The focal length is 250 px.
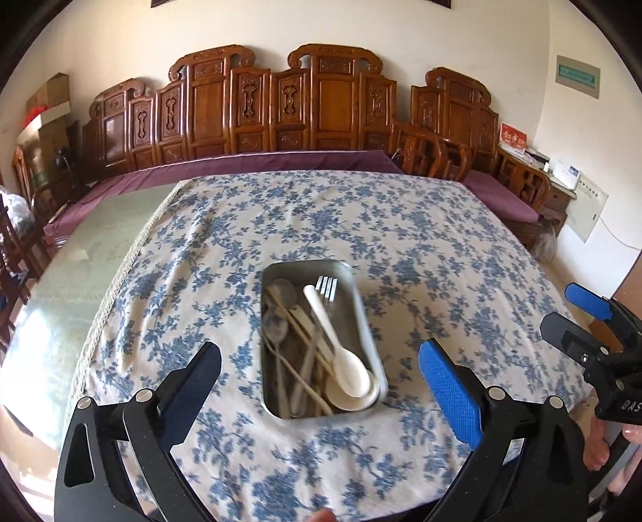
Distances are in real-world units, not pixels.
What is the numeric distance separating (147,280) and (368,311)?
0.384 meters

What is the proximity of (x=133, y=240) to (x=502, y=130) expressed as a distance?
6.885 feet

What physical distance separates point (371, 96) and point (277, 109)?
52.8 centimetres

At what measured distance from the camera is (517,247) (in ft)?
1.680

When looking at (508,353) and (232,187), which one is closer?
(508,353)

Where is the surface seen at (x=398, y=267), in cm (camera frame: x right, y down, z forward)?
(13.8, -1.0, 42.4)

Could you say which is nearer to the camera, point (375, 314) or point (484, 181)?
point (375, 314)

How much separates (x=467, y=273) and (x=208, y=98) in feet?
4.798

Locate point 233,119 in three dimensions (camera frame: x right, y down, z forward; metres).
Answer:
(-0.477, -0.844, 1.104)

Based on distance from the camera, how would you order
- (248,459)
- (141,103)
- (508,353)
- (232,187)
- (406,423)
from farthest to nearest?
(141,103) > (232,187) > (508,353) > (406,423) > (248,459)

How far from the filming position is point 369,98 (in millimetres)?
1107

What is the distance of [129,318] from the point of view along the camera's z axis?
0.302 metres

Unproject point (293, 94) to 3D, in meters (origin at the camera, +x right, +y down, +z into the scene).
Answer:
(-0.149, -0.963, 1.075)

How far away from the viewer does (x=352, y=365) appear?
26.5 centimetres

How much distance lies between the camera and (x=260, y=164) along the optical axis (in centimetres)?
105.6

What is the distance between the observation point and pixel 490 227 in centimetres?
56.4

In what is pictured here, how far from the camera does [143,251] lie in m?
0.423

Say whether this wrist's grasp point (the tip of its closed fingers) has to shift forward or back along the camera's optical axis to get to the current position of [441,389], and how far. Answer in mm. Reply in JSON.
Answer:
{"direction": "back", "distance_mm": 43}

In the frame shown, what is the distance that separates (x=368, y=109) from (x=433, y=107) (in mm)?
428

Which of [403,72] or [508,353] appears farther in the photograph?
[403,72]

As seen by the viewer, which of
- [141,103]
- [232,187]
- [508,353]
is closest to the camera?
[508,353]

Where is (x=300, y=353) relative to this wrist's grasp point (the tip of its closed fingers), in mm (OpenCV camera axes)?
(-24, 60, 153)

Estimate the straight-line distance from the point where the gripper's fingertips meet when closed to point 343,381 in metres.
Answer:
0.153

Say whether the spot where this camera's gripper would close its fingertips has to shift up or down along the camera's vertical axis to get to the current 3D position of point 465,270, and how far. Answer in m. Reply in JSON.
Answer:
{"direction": "up", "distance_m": 0.041}

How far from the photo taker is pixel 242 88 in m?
1.019

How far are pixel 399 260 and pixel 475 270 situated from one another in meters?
0.170

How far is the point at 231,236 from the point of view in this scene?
0.464m
